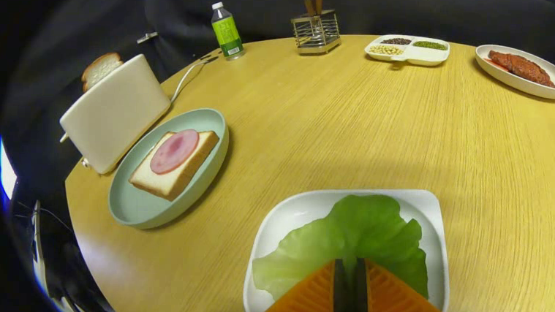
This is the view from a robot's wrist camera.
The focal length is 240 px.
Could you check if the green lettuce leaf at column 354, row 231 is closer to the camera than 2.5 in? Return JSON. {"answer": false}
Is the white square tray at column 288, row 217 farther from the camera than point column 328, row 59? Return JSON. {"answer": false}
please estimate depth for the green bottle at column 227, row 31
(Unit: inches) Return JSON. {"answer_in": 23.2}
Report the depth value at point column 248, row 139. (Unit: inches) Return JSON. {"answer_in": 12.2}
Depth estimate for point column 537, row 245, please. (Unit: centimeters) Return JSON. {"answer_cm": 8.6}
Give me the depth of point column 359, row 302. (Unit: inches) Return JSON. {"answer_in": 3.3}
